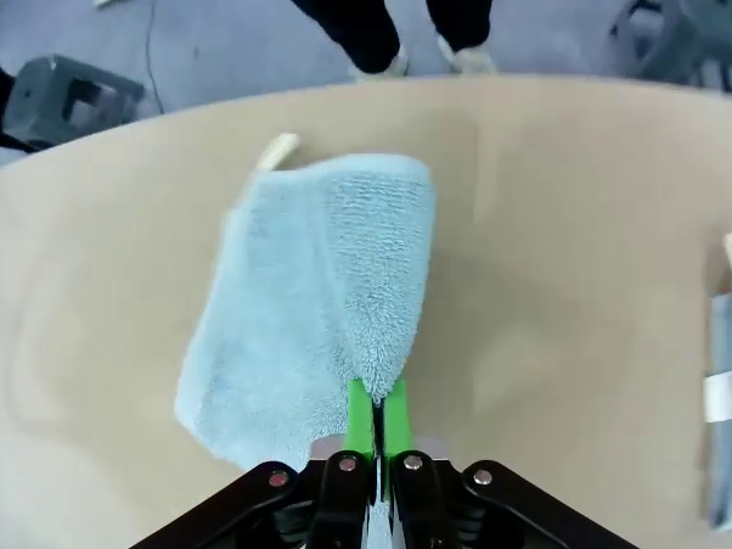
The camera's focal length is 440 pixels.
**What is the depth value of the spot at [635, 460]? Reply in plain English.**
The distance from the camera to the spot at [635, 460] is 22.2cm.

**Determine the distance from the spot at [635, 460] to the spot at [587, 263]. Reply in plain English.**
Straight-line distance, the spot at [635, 460] to the spot at [587, 263]: 12.9cm.

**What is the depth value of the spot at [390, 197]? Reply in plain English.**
The spot at [390, 197] lies at roughly 14.1cm from the camera.

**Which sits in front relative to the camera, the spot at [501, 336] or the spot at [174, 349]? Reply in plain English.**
Comparing the spot at [501, 336] with the spot at [174, 349], the nearer to the camera is the spot at [501, 336].

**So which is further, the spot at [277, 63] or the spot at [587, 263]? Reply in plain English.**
Of the two, the spot at [277, 63] and the spot at [587, 263], the farther is the spot at [277, 63].

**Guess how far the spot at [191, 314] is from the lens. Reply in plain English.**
In camera coordinates, the spot at [191, 314] has a depth of 29.2cm.

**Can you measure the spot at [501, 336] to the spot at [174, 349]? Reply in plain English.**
The real-world distance between the spot at [501, 336] and the spot at [174, 349] is approximately 22.4cm.

